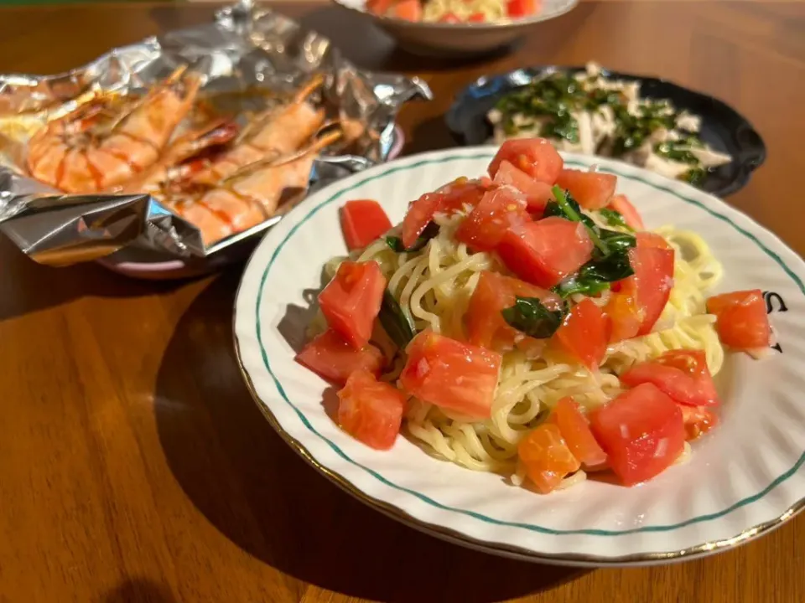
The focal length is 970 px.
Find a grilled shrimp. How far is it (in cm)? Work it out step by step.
Pixel: (111, 141)
Edges: (33, 176), (199, 84)
Span in pixels = √((199 − 33)² + (176 − 84)²) = 190 px
Real span ≈ 9.6 cm
Distance = focal length × real span ÷ span in pixels = 970 × 9.6 ÷ 190 = 49.0 cm
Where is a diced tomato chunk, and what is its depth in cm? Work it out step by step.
Pixel: (640, 433)
Edges: (633, 484), (646, 383)
Span in pixels = √((646 − 633)² + (484 − 383)²) = 102 px
Real span ≈ 3.3 cm
Distance = focal length × real span ÷ span in pixels = 970 × 3.3 ÷ 102 = 31.4 cm
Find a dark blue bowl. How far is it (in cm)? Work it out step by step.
Pixel: (697, 103)
Edges: (458, 95), (765, 146)
Span in pixels = √((765 − 458)² + (146 − 95)²) = 311 px
Real span ≈ 15.6 cm
Distance = focal length × real span ÷ span in pixels = 970 × 15.6 ÷ 311 = 48.7 cm
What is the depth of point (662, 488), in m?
0.308
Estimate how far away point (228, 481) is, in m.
0.346
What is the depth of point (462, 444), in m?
0.334
